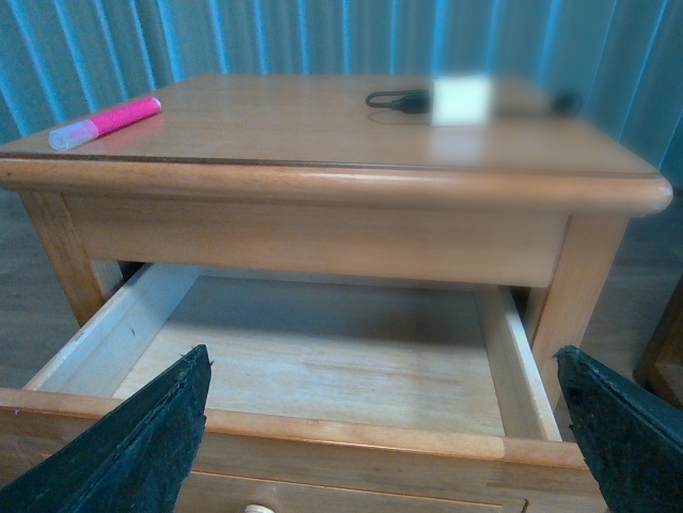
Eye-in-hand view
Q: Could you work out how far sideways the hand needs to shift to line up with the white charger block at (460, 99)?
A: right: 4 inches
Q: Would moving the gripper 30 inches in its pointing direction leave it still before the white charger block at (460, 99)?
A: nope
